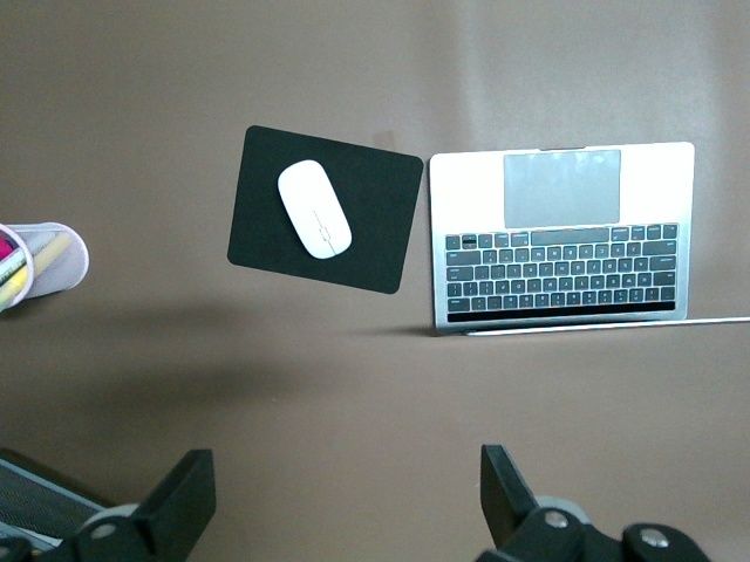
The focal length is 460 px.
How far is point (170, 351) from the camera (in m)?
0.550
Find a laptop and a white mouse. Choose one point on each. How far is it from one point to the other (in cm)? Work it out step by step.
Laptop: at (568, 237), depth ≈ 52.3 cm
White mouse: at (306, 190), depth ≈ 50.1 cm
Gap across the image ≈ 30.3 cm
Depth gap = 52.3 − 50.1 = 2.2 cm
Distance = √(gap across the image² + depth gap²) = √(30.3² + 2.2²) = 30.4 cm
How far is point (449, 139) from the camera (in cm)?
51.4
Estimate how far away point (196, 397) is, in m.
0.558
